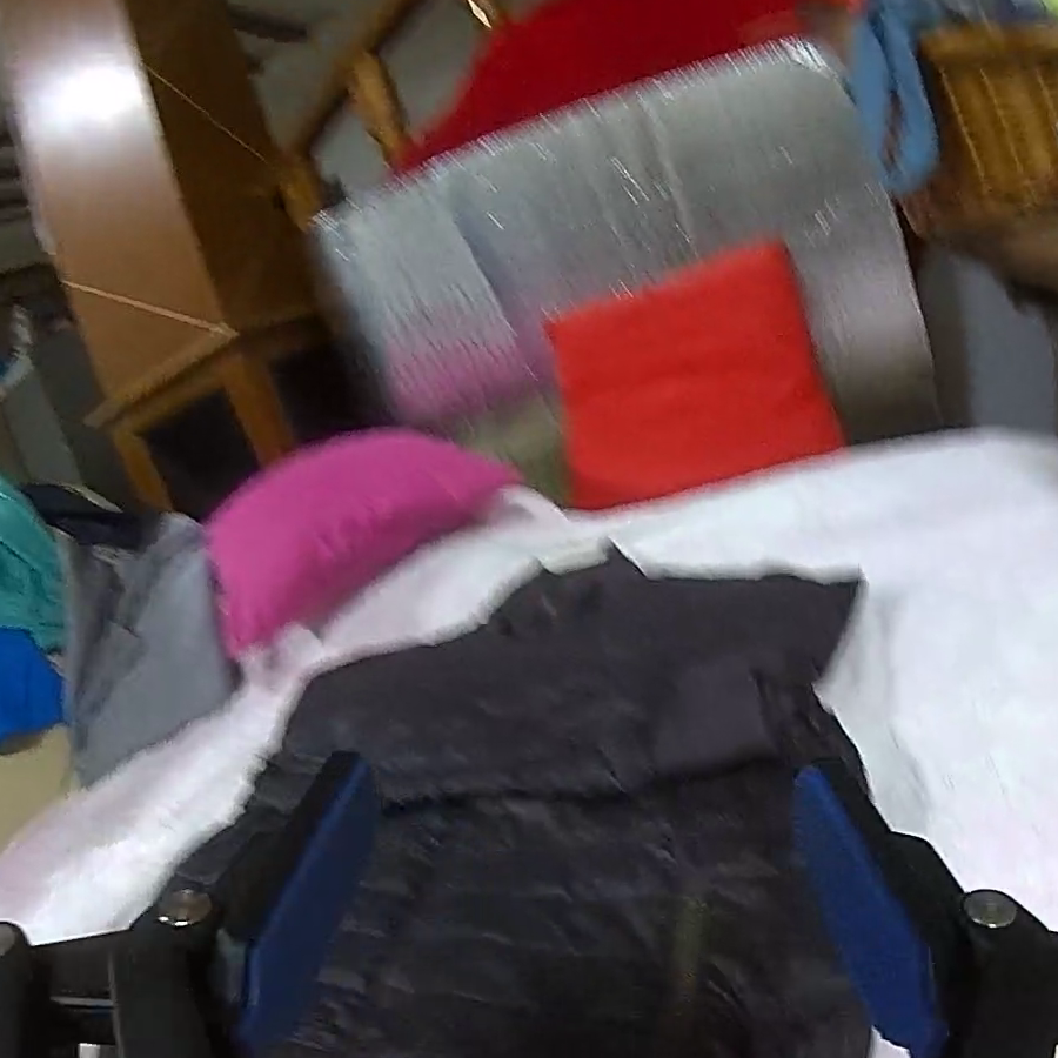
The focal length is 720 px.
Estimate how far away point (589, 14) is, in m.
0.906
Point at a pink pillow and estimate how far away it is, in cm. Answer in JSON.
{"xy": [328, 517], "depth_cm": 80.6}
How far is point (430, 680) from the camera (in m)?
0.588
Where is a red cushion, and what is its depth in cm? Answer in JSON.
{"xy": [687, 379], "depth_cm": 101.1}
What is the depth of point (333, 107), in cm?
111.1
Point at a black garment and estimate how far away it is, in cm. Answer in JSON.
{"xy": [582, 1032], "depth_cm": 28.8}
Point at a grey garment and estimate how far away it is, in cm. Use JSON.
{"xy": [145, 661], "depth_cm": 85.5}
